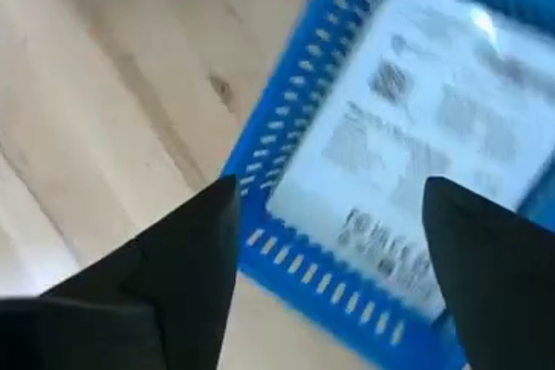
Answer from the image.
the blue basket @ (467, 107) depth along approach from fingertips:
0.080 m
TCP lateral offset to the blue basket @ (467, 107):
0.057 m right
